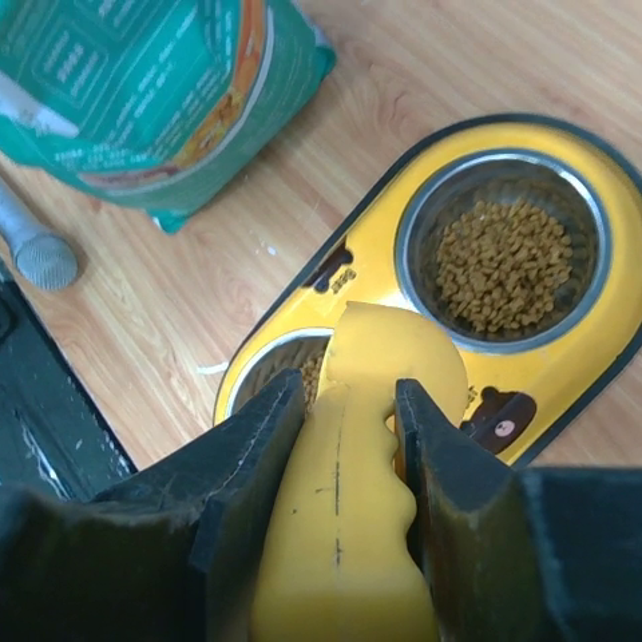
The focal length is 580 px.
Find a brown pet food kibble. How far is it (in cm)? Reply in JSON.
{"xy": [504, 253], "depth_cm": 38.1}
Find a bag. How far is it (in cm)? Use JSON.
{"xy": [130, 94], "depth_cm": 29.2}
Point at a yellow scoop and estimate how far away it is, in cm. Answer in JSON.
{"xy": [340, 587], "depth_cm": 7.5}
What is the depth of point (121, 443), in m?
0.492
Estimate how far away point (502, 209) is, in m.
0.399
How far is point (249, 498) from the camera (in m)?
0.080
